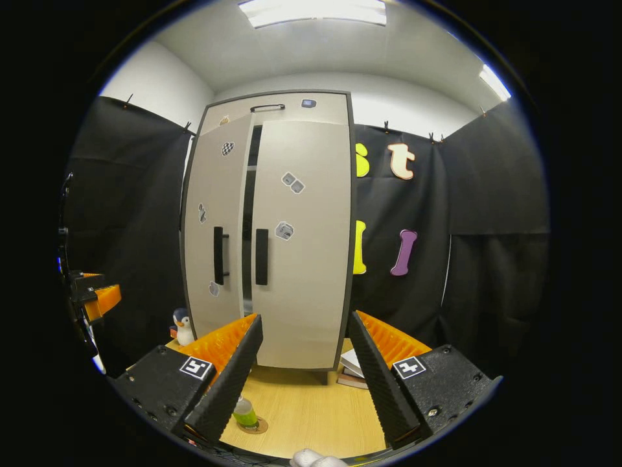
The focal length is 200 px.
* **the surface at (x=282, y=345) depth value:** 43.5 cm
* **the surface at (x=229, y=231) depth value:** 43.2 cm
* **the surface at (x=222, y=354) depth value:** 8.0 cm
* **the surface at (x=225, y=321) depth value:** 43.9 cm
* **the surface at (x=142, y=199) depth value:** 73.6 cm
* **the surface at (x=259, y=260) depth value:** 42.7 cm
